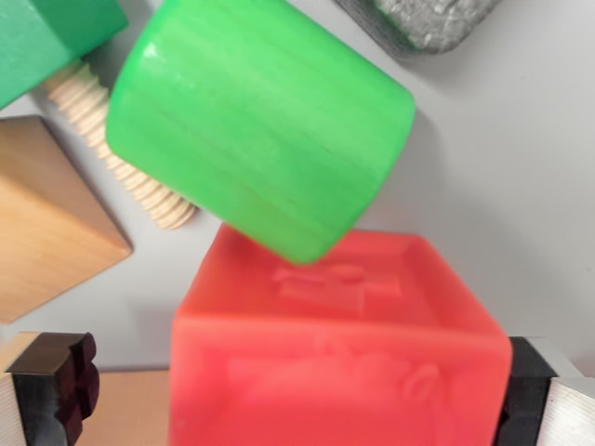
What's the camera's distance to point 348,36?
11.0 centimeters
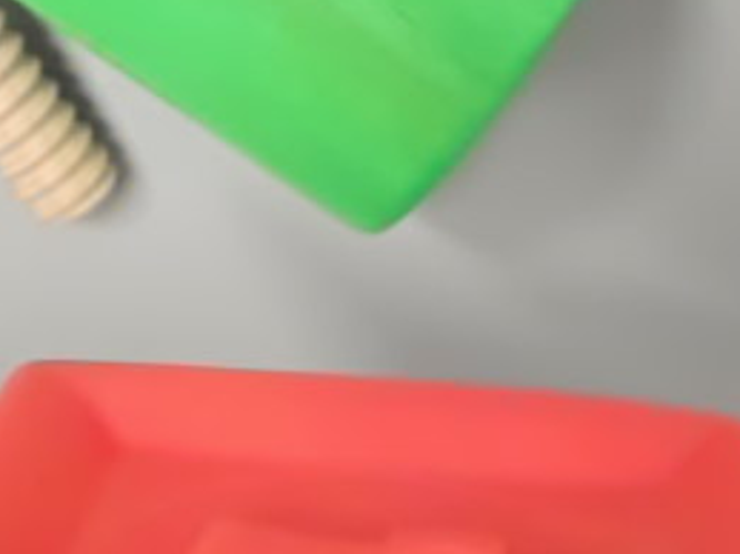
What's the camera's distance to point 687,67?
16.1 centimeters
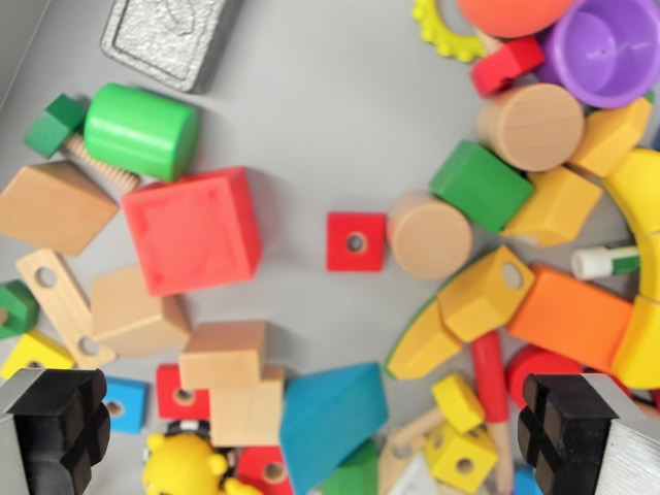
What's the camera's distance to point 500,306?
28.4 centimeters
